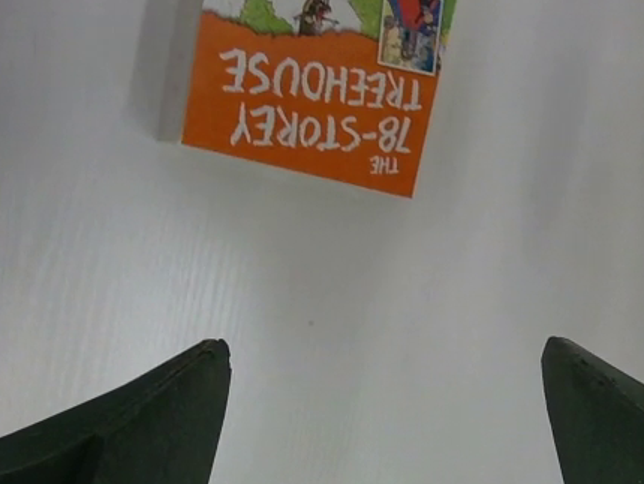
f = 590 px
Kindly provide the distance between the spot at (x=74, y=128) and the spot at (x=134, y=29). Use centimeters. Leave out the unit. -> 4.6
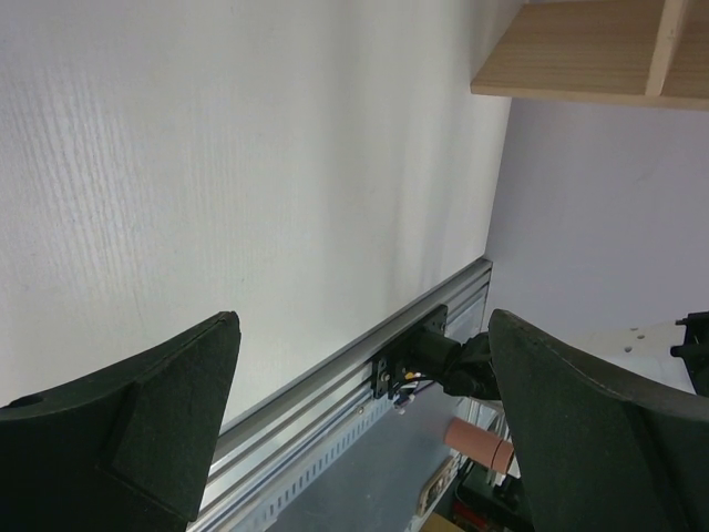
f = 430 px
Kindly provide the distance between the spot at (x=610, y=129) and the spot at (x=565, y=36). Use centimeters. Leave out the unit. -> 19.3
